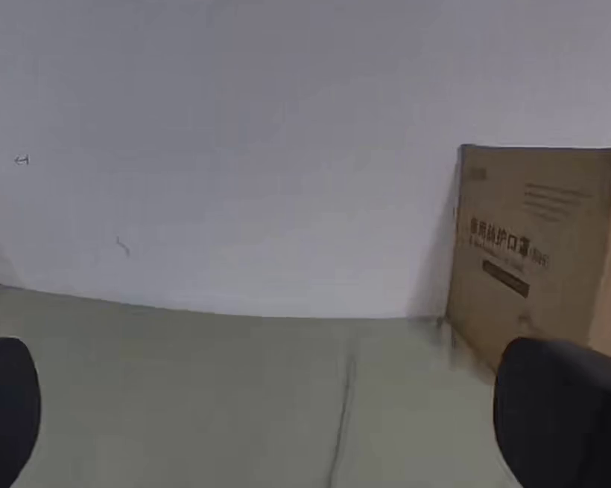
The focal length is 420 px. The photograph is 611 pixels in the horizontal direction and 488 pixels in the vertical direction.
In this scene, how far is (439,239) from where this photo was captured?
118.2 centimetres

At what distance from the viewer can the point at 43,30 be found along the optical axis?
37.28 inches

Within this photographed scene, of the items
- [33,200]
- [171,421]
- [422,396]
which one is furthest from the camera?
[33,200]

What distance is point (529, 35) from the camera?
3.453ft

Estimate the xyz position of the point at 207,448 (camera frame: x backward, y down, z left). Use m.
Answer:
(-0.608, 0.325, 0.141)

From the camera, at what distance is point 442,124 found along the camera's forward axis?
3.621 feet

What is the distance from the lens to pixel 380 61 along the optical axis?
1048 mm

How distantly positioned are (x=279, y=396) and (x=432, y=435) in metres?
0.29

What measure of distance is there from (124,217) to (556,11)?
144.3 centimetres

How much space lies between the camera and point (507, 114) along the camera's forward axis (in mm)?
1109

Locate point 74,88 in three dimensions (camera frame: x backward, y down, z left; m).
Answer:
(-0.999, -0.411, 0.643)

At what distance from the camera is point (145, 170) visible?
107.0 centimetres

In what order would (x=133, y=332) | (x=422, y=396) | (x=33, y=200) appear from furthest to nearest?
(x=33, y=200) → (x=133, y=332) → (x=422, y=396)

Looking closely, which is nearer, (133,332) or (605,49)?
(133,332)

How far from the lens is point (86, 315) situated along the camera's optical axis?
1.02 meters

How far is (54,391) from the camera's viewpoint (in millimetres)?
666

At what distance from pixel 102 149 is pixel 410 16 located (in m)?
0.94

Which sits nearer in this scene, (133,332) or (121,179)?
(133,332)

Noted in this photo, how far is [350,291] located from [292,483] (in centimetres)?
68.2

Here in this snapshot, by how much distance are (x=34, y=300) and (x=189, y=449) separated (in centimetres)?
73.2

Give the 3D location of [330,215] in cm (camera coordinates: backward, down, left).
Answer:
(-113.8, -7.6, -6.7)

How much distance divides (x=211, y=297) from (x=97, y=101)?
2.070 feet

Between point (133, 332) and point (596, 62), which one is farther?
point (596, 62)
